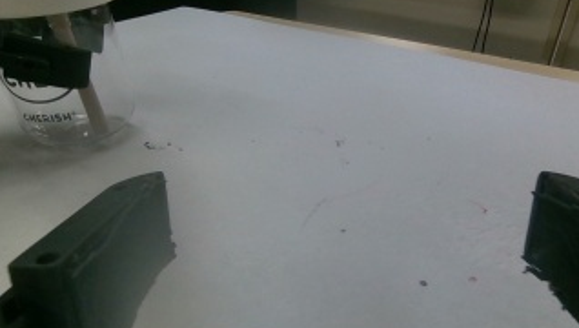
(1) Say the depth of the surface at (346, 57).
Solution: 42.4 cm.
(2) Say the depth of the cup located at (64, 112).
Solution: 24.7 cm.
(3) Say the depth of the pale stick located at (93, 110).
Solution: 25.5 cm.
